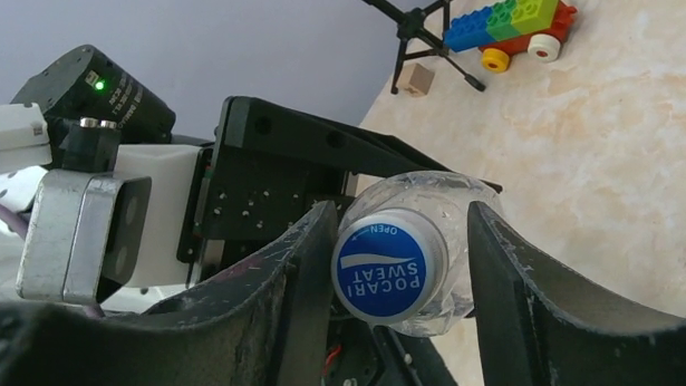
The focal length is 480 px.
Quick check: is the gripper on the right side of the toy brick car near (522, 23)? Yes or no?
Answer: No.
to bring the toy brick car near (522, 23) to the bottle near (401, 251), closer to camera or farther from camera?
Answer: closer
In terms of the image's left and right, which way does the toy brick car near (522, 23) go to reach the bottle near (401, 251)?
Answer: left
